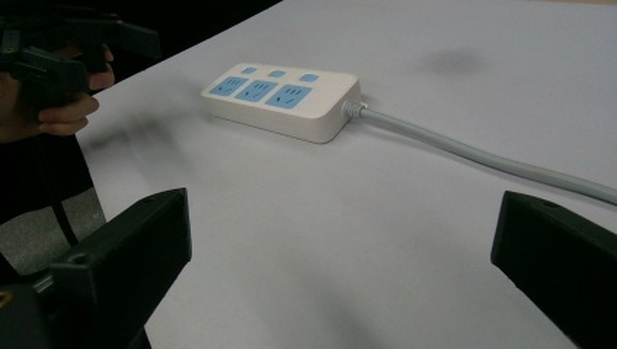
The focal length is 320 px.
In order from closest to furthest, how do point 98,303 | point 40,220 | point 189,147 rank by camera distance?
point 98,303
point 189,147
point 40,220

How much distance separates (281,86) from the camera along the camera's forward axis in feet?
0.987

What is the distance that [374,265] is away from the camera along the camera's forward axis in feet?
0.619

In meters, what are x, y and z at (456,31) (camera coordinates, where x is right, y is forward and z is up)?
(0.160, 0.340, 0.155)

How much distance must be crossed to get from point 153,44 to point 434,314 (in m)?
0.352

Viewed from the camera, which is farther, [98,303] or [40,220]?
[40,220]

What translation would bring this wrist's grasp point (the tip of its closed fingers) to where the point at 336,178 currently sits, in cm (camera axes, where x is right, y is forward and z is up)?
(1.3, 13.1, 0.3)

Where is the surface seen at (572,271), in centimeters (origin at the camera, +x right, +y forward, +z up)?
(5.8, 6.9, -2.1)

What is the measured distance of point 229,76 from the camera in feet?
1.138

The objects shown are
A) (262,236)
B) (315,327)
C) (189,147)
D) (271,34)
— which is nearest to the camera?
(315,327)

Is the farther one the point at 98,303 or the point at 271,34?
the point at 271,34

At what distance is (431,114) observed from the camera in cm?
26.3

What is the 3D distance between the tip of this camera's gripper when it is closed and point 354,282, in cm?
9.4

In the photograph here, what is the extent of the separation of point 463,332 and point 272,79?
0.261 meters

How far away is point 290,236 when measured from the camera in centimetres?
21.8

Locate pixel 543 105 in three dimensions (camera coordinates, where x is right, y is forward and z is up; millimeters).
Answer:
(178, 237, 52)

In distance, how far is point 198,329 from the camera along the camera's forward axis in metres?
0.190

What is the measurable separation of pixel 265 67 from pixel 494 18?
0.822 ft

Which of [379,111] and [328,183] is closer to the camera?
[328,183]

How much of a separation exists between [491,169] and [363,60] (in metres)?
0.195

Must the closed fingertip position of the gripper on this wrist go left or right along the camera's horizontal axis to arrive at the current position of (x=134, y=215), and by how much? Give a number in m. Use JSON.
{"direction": "left", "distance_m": 0.052}

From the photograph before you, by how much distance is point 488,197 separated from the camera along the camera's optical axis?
0.653ft

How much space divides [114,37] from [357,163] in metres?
0.279

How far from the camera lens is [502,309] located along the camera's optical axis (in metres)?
0.156

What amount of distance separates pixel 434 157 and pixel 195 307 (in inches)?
7.60

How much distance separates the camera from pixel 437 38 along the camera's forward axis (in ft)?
1.114

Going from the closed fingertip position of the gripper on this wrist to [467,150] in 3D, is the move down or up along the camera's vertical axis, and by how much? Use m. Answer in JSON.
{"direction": "up", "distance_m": 0.023}
